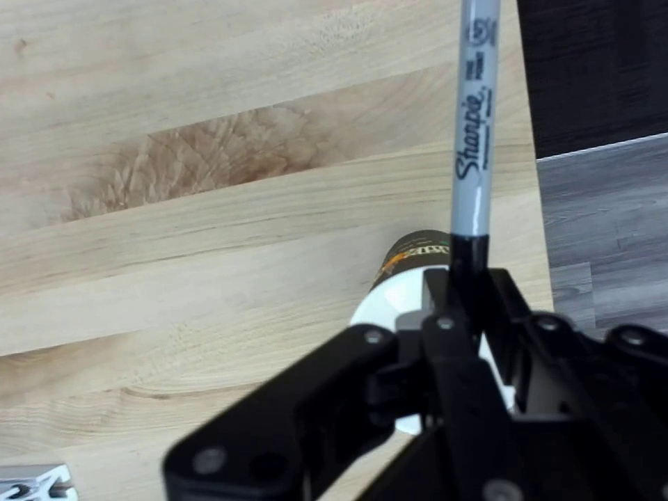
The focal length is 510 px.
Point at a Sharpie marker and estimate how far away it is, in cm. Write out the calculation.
Pixel: (475, 140)
Endpoints: (456, 134), (492, 136)
Apparent size = √((492 - 456)² + (136 - 134)²) = 36 px
Real size ≈ 1.1 cm
Depth = focal length · real size / apparent size = 510 · 1.1 / 36 = 15.6 cm
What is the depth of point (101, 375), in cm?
37.4
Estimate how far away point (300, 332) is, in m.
0.356
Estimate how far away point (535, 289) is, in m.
0.333
